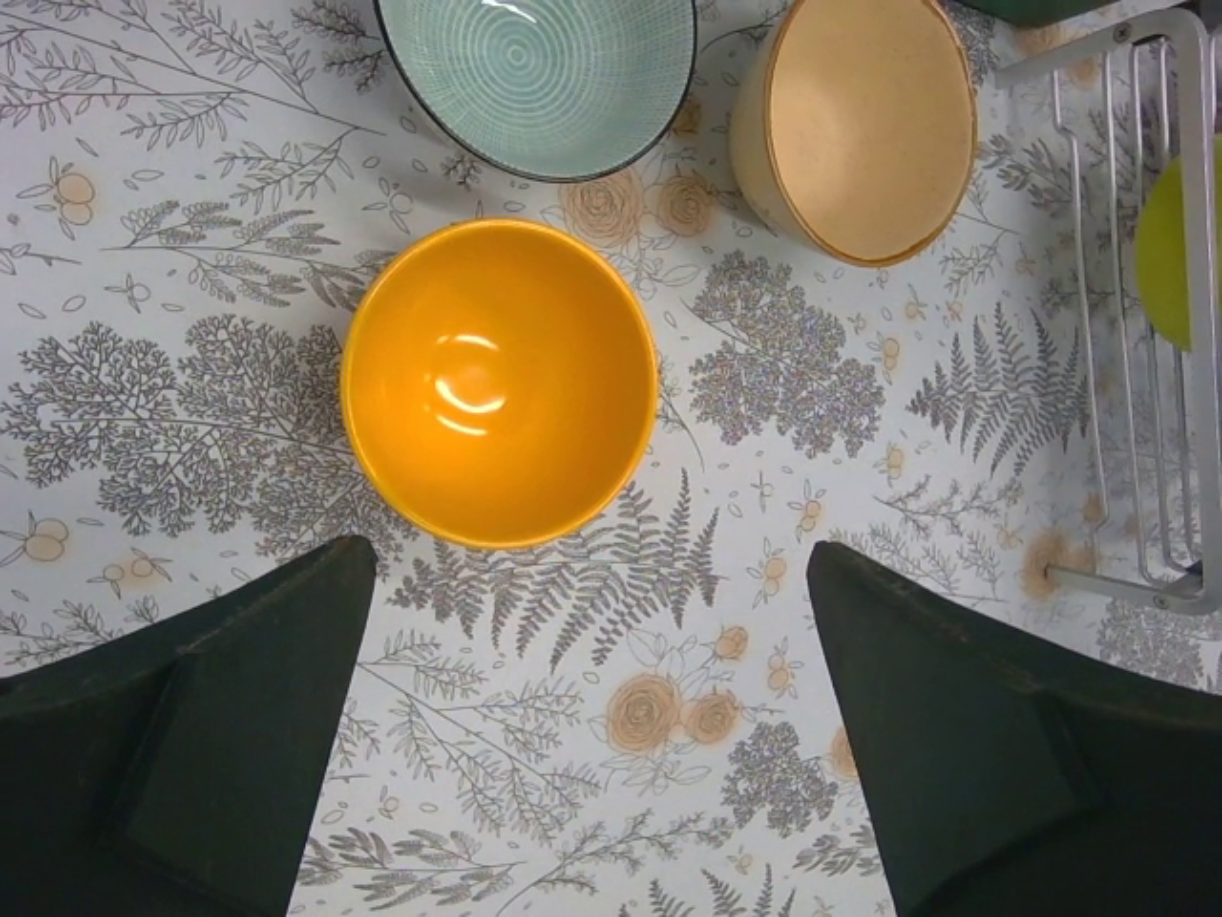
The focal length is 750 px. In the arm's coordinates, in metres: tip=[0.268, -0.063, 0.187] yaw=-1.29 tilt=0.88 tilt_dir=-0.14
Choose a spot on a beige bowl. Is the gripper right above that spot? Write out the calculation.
Beige bowl: pixel (854, 113)
Going straight down, the gripper lands at: (438, 487)
Gap right in the image ≈ 0.200 m
Gap up in the image ≈ 0.161 m
Image right, in the arm's axes = (cos(yaw), sin(yaw)) = (cos(-1.29), sin(-1.29)) = (0.277, -0.961)
Image up, in the arm's axes = (-sin(yaw), cos(yaw)) = (0.961, 0.277)
Move = gap right * image right + gap up * image up = 0.200 * (0.277, -0.961) + 0.161 * (0.961, 0.277) = (0.210, -0.148) m
Goal = tip + move = (0.268, -0.063) + (0.210, -0.148) = (0.478, -0.211) m
Length of the move = sqrt(0.210^2 + (-0.148)^2) = 0.257 m
Lined up (within 0.02 m)? 0.257 >= 0.02, so no
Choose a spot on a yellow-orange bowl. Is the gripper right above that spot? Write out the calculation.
Yellow-orange bowl: pixel (499, 381)
Going straight down, the gripper lands at: (438, 487)
Gap right in the image ≈ 0.029 m
Gap up in the image ≈ 0.036 m
Image right, in the arm's axes = (cos(yaw), sin(yaw)) = (cos(-1.29), sin(-1.29)) = (0.277, -0.961)
Image up, in the arm's axes = (-sin(yaw), cos(yaw)) = (0.961, 0.277)
Move = gap right * image right + gap up * image up = 0.029 * (0.277, -0.961) + 0.036 * (0.961, 0.277) = (0.043, -0.018) m
Goal = tip + move = (0.268, -0.063) + (0.043, -0.018) = (0.311, -0.081) m
Length of the move = sqrt(0.043^2 + (-0.018)^2) = 0.047 m
Lined up (within 0.02 m)? 0.047 >= 0.02, so no
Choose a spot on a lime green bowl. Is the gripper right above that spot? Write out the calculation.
Lime green bowl: pixel (1159, 253)
Going straight down, the gripper lands at: (438, 487)
Gap right in the image ≈ 0.355 m
Gap up in the image ≈ 0.103 m
Image right, in the arm's axes = (cos(yaw), sin(yaw)) = (cos(-1.29), sin(-1.29)) = (0.277, -0.961)
Image up, in the arm's axes = (-sin(yaw), cos(yaw)) = (0.961, 0.277)
Move = gap right * image right + gap up * image up = 0.355 * (0.277, -0.961) + 0.103 * (0.961, 0.277) = (0.197, -0.313) m
Goal = tip + move = (0.268, -0.063) + (0.197, -0.313) = (0.465, -0.376) m
Length of the move = sqrt(0.197^2 + (-0.313)^2) = 0.370 m
Lined up (within 0.02 m)? 0.370 >= 0.02, so no
